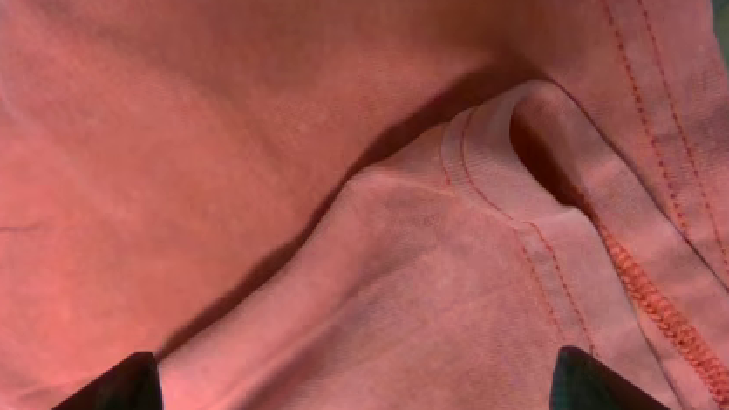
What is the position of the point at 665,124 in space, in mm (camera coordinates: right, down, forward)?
(67, -18, 126)

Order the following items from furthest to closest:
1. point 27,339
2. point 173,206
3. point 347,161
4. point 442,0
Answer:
1. point 27,339
2. point 173,206
3. point 347,161
4. point 442,0

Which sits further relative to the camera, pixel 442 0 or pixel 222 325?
pixel 222 325

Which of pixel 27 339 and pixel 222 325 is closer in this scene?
pixel 222 325

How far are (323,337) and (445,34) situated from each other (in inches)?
3.72

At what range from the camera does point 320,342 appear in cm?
17.2

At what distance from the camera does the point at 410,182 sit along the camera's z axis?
0.141 meters

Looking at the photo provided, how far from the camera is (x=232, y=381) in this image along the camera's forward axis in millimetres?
188

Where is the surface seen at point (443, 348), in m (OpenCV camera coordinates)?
(0.022, 0.040, 0.162)

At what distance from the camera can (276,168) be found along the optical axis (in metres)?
0.155

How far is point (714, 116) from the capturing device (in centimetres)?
12.3

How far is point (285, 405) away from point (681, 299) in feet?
0.391

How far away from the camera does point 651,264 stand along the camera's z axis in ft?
0.457

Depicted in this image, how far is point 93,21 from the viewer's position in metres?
0.151

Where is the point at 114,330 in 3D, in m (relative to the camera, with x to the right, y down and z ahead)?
(-0.088, 0.044, 0.197)

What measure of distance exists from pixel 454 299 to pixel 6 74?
0.147 meters

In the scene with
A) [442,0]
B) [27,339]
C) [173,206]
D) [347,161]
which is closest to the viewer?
[442,0]

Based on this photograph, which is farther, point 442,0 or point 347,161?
point 347,161

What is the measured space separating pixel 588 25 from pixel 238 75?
0.085 m

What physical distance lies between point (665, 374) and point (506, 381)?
0.041m

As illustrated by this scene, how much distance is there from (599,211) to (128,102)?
0.129 metres

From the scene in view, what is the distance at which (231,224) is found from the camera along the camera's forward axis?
0.544 ft

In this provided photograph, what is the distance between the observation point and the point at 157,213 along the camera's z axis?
17.1 centimetres
